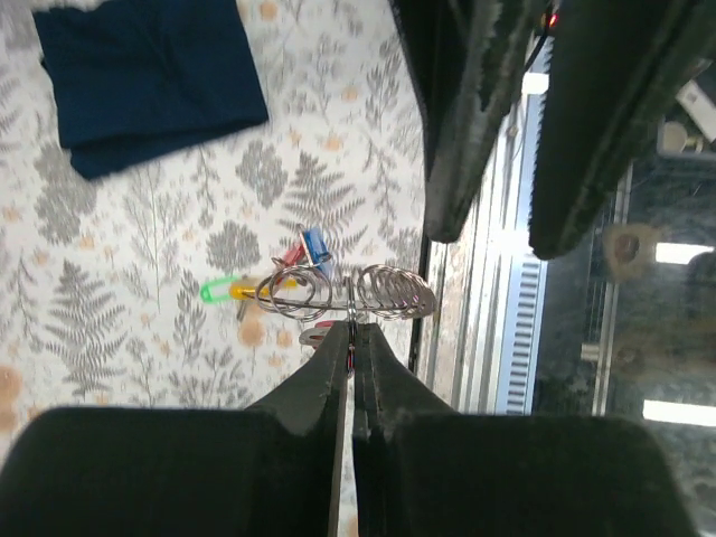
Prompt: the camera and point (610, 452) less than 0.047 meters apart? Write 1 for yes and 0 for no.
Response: 1

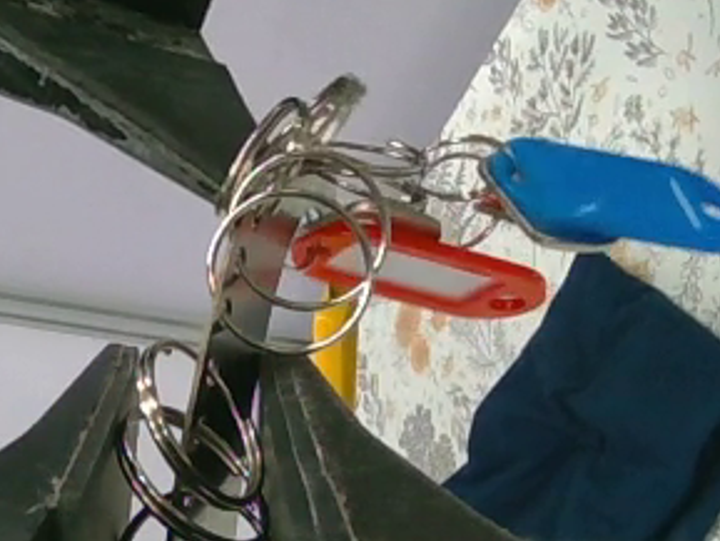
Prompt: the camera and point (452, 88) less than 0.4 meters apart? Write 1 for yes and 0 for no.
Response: 0

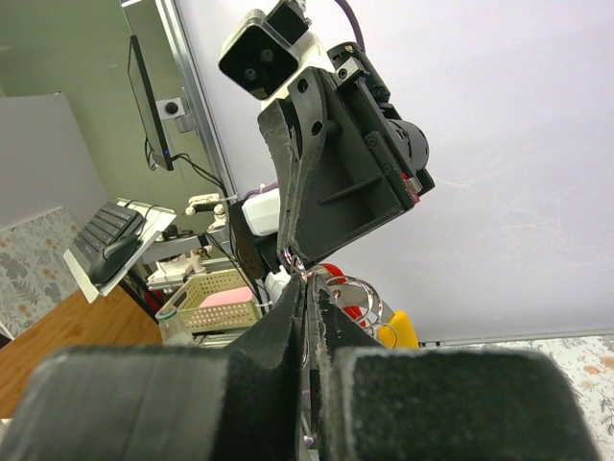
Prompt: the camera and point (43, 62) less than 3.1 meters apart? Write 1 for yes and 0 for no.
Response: 1

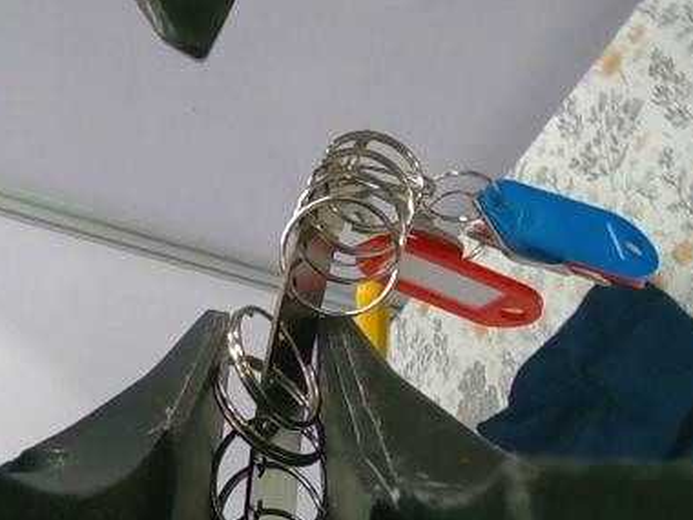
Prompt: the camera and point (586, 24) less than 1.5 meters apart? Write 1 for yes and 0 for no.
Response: 1

